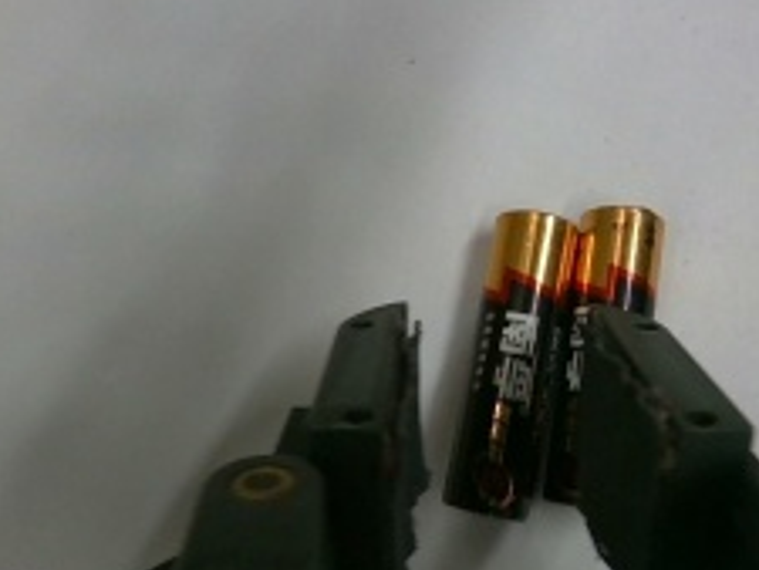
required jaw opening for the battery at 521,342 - 1.3 centimetres
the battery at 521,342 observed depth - 11.6 centimetres
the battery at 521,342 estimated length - 4.9 centimetres
